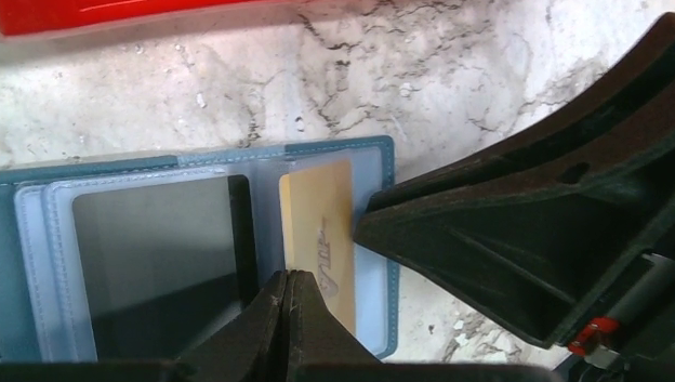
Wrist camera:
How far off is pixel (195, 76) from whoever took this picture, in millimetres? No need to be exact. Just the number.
151
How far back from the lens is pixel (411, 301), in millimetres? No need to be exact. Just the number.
234
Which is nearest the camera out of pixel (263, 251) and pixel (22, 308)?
pixel (22, 308)
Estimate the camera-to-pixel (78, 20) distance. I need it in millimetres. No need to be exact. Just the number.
98
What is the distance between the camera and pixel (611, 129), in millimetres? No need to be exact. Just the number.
154
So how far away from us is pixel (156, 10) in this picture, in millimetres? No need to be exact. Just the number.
110
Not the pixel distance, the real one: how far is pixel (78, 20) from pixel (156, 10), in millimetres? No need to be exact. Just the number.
18
